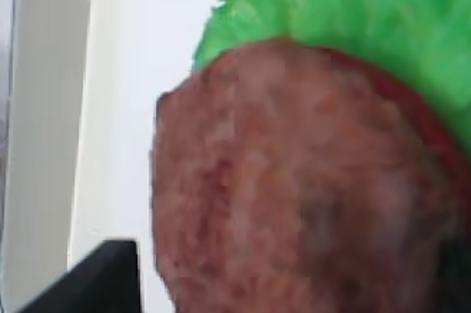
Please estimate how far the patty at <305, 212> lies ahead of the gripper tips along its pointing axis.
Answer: 0.011 m
